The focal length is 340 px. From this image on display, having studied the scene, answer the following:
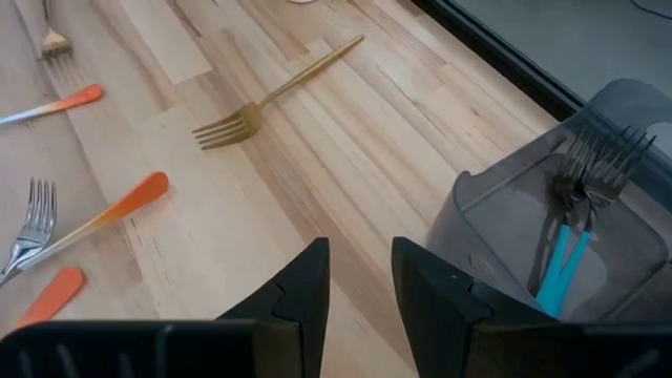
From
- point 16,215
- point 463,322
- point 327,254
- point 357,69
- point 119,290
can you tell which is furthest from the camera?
point 357,69

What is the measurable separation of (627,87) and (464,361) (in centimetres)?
29.4

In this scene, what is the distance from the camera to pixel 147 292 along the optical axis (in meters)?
0.23

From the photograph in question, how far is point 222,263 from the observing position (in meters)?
0.25

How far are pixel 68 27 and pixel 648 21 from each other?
8.309 ft

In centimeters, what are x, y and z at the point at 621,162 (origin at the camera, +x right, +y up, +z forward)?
(23.1, 2.3, 27.1)

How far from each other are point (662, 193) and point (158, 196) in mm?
416

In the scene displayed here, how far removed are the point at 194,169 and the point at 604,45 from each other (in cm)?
215.9

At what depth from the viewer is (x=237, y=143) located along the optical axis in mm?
299

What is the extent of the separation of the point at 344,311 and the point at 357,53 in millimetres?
265

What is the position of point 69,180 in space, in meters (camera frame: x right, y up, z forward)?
(-0.213, 0.009, 0.273)

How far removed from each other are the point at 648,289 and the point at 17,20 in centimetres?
63.2

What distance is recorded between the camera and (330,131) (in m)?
0.31

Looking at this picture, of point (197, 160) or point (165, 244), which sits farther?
point (197, 160)

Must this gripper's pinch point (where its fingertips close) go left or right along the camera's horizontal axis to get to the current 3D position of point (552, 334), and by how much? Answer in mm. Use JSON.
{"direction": "right", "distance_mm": 17}

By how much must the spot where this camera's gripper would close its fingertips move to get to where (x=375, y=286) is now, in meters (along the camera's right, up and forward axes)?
(0.020, -0.050, 0.138)

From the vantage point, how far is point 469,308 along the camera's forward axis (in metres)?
0.06

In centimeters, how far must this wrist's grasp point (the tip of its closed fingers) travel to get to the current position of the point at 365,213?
16.6

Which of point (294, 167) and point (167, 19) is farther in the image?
point (167, 19)

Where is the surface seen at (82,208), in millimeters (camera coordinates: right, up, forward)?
(-195, -13, 262)

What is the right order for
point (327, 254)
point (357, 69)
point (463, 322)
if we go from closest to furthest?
point (463, 322)
point (327, 254)
point (357, 69)

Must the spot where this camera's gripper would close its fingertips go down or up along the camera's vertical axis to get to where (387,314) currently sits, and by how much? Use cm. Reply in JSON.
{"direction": "down", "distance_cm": 6.8}

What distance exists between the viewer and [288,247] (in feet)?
0.84

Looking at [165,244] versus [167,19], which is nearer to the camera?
[165,244]

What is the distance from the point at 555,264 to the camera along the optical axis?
24.5 centimetres

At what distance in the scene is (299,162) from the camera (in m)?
0.29

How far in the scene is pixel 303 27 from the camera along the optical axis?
378 mm
